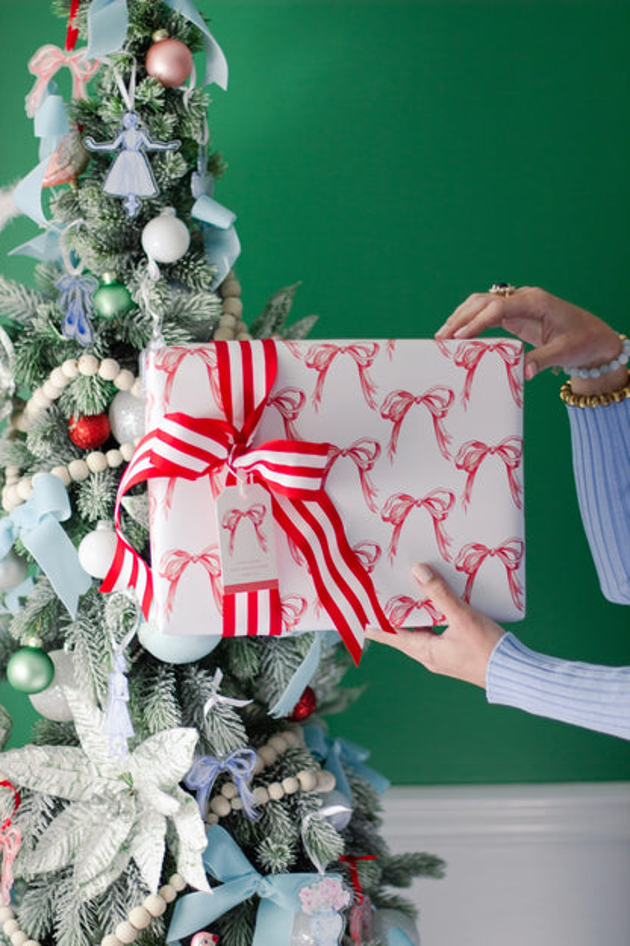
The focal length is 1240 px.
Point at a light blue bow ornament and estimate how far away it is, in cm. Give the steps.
Location: (240, 892)
Endpoints: (180, 898), (336, 877)
Span in pixels = sqrt((336 - 180)**2 + (898 - 877)**2) = 157 px
True span ~ 19.3 cm
Depth = focal length * true span / span in pixels = 1240 * 19.3 / 157 = 152.4 cm
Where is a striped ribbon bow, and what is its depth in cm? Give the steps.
Location: (277, 479)
Endpoints: (214, 343), (356, 661)
Span in pixels = sqrt((356 - 214)**2 + (661 - 343)**2) = 348 px
True span ~ 36.8 cm
Depth = focal length * true span / span in pixels = 1240 * 36.8 / 348 = 131.1 cm
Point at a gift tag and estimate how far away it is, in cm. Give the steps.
Location: (246, 538)
Endpoints: (243, 485), (250, 590)
Span in pixels = sqrt((250 - 243)**2 + (590 - 485)**2) = 105 px
True span ~ 11.0 cm
Depth = focal length * true span / span in pixels = 1240 * 11.0 / 105 = 129.9 cm
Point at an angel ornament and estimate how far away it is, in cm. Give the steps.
Location: (130, 162)
Endpoints: (130, 216), (132, 111)
Span in pixels = sqrt((132 - 130)**2 + (216 - 111)**2) = 105 px
True span ~ 12.1 cm
Depth = focal length * true span / span in pixels = 1240 * 12.1 / 105 = 142.9 cm
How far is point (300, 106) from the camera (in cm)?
193.8
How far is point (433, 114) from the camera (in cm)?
196.1
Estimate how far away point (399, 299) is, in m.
1.988
